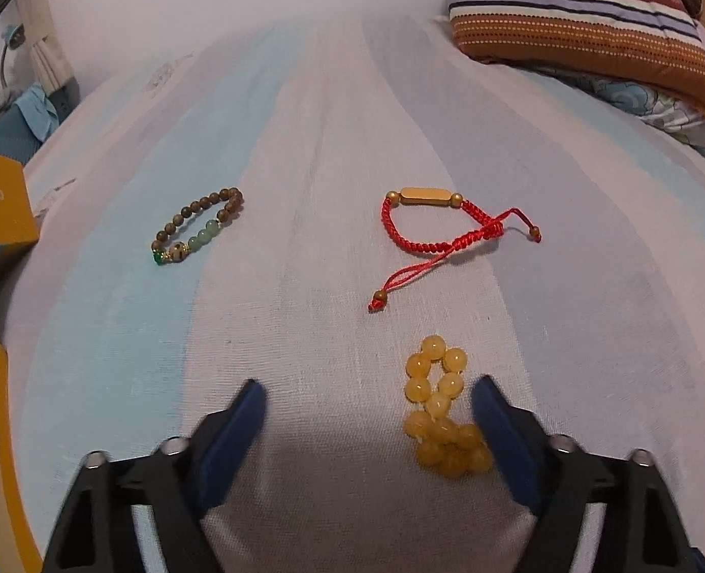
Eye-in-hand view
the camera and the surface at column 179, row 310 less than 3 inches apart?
no
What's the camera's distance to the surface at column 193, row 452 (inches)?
2.6 inches
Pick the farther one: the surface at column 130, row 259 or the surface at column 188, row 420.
the surface at column 130, row 259
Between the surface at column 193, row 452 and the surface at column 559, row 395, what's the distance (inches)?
5.3 inches
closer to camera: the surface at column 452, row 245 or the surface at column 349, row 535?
the surface at column 349, row 535
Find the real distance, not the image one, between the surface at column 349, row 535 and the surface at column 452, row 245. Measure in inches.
5.1 inches
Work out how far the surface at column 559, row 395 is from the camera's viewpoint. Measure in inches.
4.0 inches
